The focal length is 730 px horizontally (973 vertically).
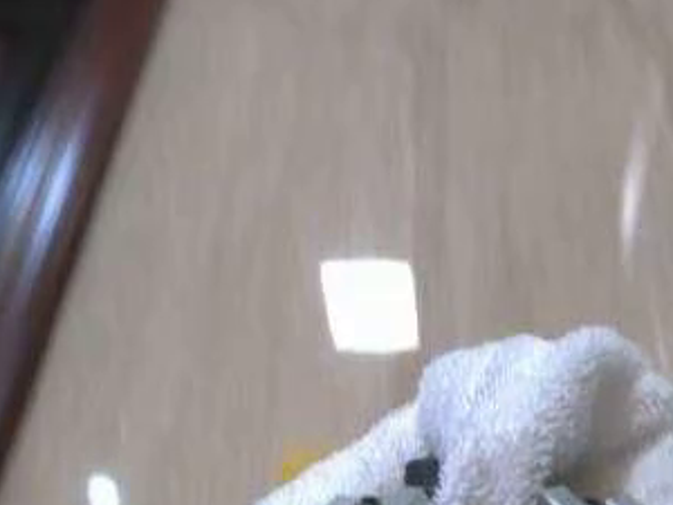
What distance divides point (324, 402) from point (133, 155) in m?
0.235

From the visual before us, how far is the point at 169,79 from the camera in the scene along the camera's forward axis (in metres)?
0.631

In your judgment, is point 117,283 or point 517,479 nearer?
point 517,479

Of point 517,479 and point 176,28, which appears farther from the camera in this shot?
point 176,28

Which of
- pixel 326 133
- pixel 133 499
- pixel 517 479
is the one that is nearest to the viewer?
pixel 517 479

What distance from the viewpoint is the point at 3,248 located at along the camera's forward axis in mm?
531

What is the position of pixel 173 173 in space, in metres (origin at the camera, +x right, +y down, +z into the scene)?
(-0.120, -0.045, 0.569)

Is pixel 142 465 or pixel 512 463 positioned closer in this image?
pixel 512 463

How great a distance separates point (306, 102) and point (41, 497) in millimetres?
288

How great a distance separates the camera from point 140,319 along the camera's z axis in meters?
0.501

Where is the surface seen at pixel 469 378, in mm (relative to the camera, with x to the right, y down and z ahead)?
(36, 25, 194)

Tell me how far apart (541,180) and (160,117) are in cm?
30.4

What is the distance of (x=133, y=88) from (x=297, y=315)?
236 mm

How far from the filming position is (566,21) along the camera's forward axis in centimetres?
61.6

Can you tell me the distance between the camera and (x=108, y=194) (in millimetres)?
565

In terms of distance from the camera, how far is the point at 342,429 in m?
0.438

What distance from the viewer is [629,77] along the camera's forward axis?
571mm

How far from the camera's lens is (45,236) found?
0.531 meters

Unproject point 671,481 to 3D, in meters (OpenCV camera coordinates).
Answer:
(0.089, 0.046, 0.184)

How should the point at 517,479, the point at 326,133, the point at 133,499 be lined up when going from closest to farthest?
the point at 517,479
the point at 133,499
the point at 326,133

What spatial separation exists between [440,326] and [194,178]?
21.3cm

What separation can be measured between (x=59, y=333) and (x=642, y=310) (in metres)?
0.382

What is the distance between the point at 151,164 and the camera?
578 mm
